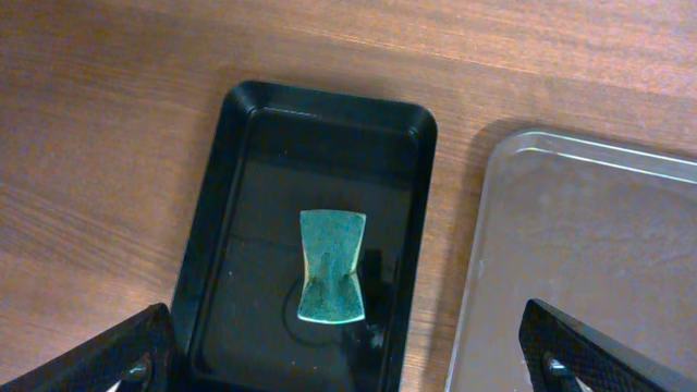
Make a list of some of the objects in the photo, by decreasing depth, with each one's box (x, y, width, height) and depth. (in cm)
- black tray: [171, 82, 266, 309], 34.1 cm
- gray tray: [447, 130, 250, 261], 31.2 cm
- green cloth: [297, 210, 69, 114], 29.4 cm

